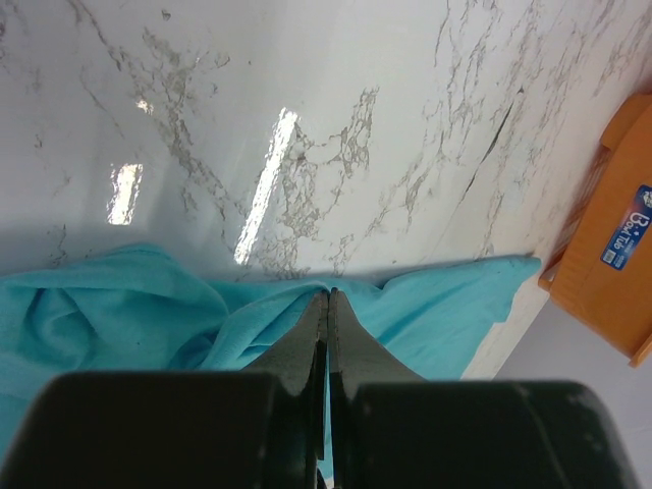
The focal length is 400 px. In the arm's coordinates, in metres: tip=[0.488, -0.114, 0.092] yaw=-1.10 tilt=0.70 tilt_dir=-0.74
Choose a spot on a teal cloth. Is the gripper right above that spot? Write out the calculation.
Teal cloth: at (121, 317)
Where the gripper would land: (231, 209)
Error right in the image: about -0.065 m
Error up in the image: about -0.022 m
Image right, in the arm's axes = (cos(yaw), sin(yaw)) = (cos(-1.10), sin(-1.10)) = (0.454, -0.891)
Image up, in the arm's axes = (-sin(yaw), cos(yaw)) = (0.891, 0.454)
Move = error right * image right + error up * image up = -0.065 * (0.454, -0.891) + (-0.022) * (0.891, 0.454) = (-0.049, 0.048) m
New position = tip + move = (0.488, -0.114) + (-0.049, 0.048) = (0.439, -0.066) m
Distance to move = sqrt((-0.049)^2 + 0.048^2) = 0.069 m
Lined up (within 0.02 m)? 0.069 >= 0.02, so no
